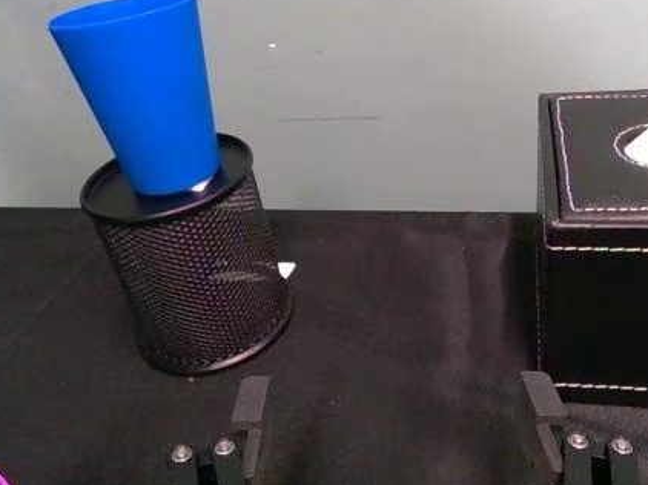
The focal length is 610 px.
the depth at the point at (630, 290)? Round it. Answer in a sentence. From where the picture was taken, the point at (630, 290) is about 22cm away.
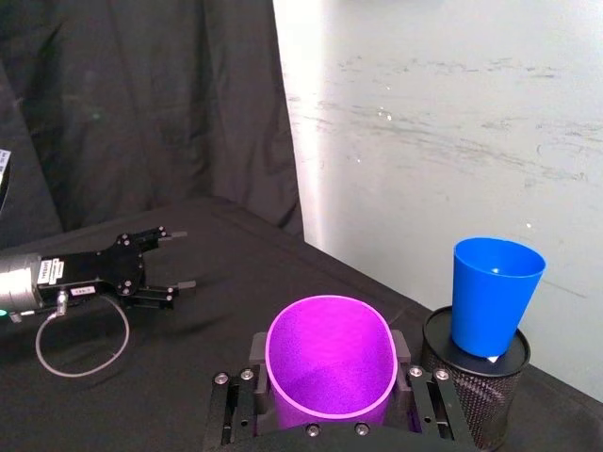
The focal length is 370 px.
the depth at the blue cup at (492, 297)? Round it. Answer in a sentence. From where the picture was taken, the blue cup at (492, 297) is about 26cm away.
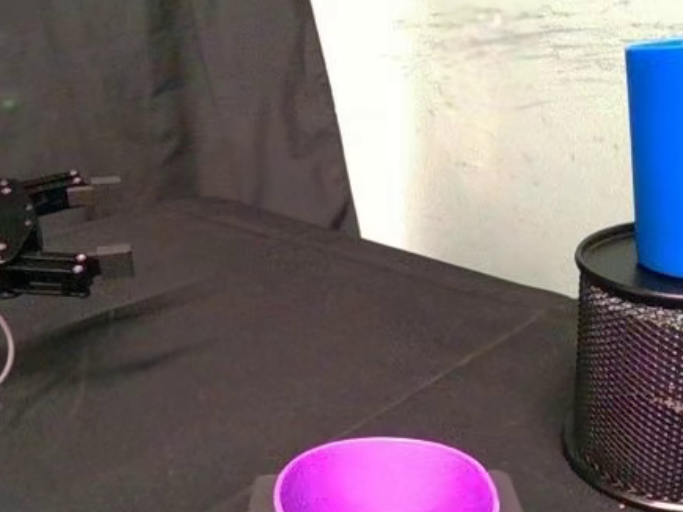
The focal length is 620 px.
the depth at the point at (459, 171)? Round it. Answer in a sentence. From where the picture was taken, the point at (459, 171) is about 88cm away.
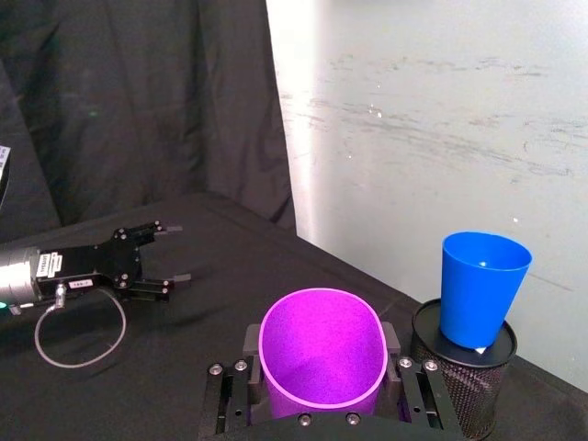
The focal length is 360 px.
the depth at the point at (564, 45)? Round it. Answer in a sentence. From where the picture was taken, the point at (564, 45) is about 50cm away.
